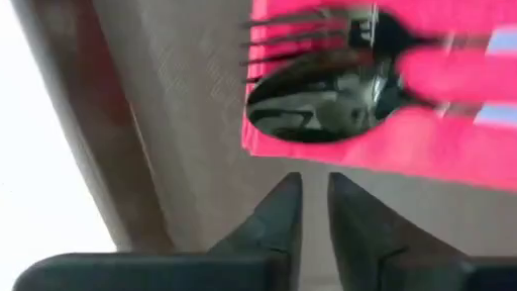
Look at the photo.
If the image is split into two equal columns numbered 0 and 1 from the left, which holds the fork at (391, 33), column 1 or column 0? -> Column 1
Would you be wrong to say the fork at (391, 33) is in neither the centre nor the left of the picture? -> No
